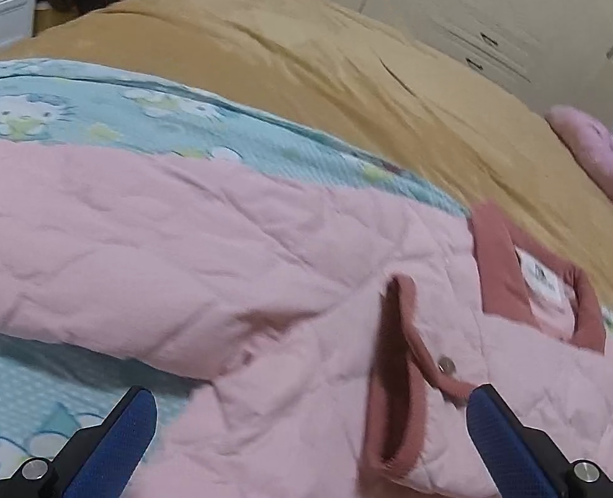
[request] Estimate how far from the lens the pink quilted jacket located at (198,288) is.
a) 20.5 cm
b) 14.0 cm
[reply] a
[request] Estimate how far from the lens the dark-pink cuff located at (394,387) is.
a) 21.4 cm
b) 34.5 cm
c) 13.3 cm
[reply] a
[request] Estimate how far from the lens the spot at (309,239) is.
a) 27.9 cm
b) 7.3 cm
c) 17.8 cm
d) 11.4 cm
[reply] a
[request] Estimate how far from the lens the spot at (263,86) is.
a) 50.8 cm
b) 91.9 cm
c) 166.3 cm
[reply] a
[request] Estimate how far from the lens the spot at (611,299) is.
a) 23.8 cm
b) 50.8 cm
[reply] b
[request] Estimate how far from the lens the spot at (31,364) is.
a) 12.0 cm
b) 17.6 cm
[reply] b
